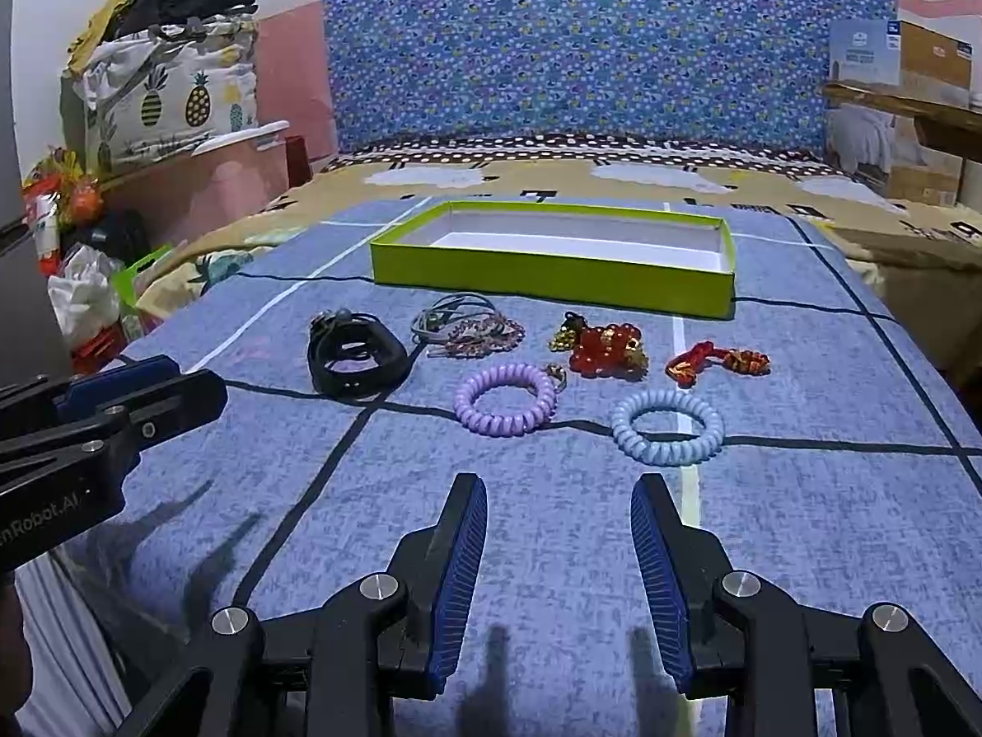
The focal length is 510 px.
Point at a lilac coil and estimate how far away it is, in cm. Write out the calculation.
Location: (524, 376)
Edges: (454, 399), (555, 399)
Apparent span = 555 - 454 = 101 px
Actual span ≈ 5.0 cm
Distance from the camera = focal length · actual span / apparent span = 510 · 5.0 / 101 = 25.2 cm
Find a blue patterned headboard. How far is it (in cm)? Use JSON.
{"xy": [652, 22], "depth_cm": 129.6}
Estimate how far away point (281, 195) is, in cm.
111.9
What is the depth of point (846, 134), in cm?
126.1
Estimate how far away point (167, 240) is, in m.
1.003
